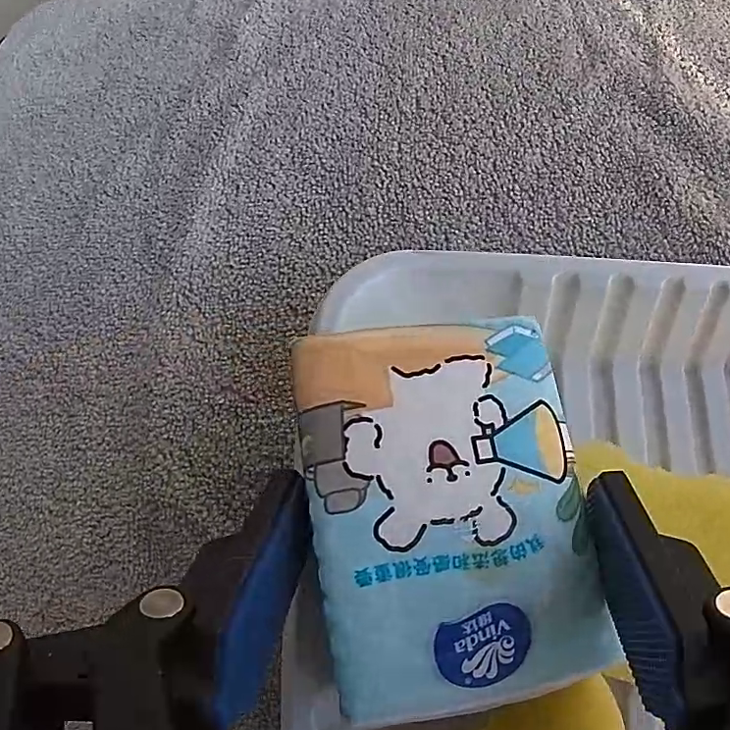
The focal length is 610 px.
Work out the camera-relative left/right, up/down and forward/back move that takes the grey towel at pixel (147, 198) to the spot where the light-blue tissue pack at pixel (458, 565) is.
right by 0.11 m / down by 0.09 m / back by 0.10 m
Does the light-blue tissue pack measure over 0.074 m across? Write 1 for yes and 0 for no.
0
